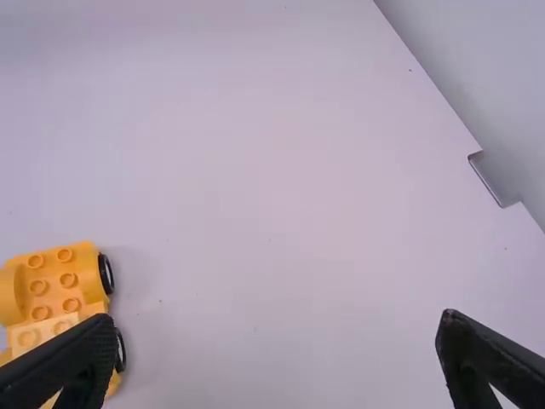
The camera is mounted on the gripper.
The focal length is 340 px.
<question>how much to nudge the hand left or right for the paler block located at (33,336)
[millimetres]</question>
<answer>That's 127 mm to the left.</answer>
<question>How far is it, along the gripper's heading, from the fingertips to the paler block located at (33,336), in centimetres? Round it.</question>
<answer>About 6 cm, forward only.</answer>
